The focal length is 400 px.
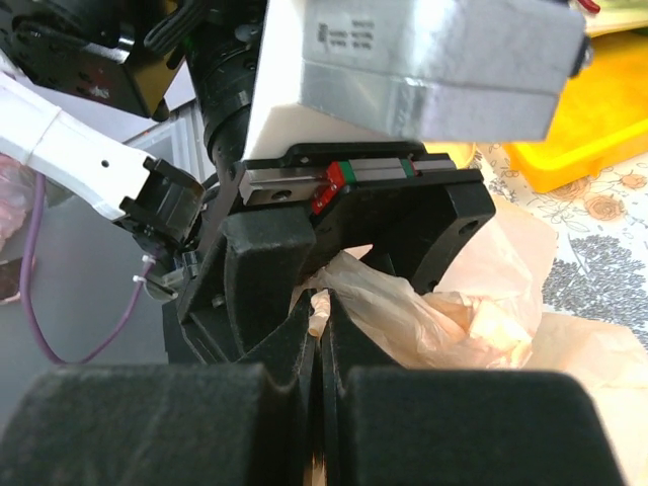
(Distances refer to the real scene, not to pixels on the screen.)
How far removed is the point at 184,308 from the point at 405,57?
0.13 m

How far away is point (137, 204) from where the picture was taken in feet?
1.23

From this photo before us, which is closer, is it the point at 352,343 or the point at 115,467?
the point at 115,467

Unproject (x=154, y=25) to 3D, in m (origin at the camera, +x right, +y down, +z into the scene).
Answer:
(-0.067, -0.088, 0.156)

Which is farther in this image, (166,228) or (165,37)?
(166,228)

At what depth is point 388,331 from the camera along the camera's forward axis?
5.99 inches

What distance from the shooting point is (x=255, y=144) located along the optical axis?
0.352ft

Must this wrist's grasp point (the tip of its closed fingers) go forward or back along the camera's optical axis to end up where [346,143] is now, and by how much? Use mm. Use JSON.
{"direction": "back", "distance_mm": 32}

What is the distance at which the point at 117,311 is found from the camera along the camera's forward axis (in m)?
0.52

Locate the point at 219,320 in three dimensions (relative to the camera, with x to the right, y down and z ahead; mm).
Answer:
(-41, 29, 157)

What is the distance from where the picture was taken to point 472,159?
1.443ft

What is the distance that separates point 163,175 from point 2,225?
0.46 metres

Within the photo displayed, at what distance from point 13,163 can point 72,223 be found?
0.544 ft

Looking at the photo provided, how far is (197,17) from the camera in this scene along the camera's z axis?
0.460 ft

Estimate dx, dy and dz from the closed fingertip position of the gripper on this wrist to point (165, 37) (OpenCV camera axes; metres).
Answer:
(-0.061, -0.102, 0.006)

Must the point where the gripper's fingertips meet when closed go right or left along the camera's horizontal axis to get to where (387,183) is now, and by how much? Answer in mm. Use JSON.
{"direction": "right", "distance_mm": 20}

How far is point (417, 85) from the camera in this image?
6.6cm

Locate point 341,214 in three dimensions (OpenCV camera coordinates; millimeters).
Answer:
(5, -10, 125)

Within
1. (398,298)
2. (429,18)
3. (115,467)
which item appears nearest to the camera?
(115,467)

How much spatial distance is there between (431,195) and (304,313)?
0.06m

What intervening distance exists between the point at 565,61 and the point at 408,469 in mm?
78

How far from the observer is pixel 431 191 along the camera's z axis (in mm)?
133

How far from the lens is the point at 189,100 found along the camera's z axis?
67.1cm

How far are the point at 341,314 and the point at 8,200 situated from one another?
0.76 metres

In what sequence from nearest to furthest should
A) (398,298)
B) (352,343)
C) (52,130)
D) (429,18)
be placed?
(429,18) < (352,343) < (398,298) < (52,130)

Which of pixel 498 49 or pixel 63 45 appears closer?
pixel 498 49

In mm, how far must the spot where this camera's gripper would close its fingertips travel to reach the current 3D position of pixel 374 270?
24
